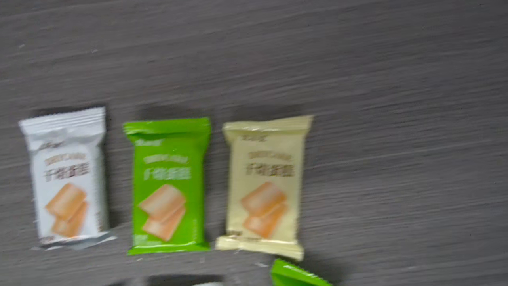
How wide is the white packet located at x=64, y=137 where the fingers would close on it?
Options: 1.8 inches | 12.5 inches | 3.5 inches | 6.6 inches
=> 1.8 inches
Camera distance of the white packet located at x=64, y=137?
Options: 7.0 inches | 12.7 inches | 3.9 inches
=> 7.0 inches
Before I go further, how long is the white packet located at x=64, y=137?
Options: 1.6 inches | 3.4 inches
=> 3.4 inches
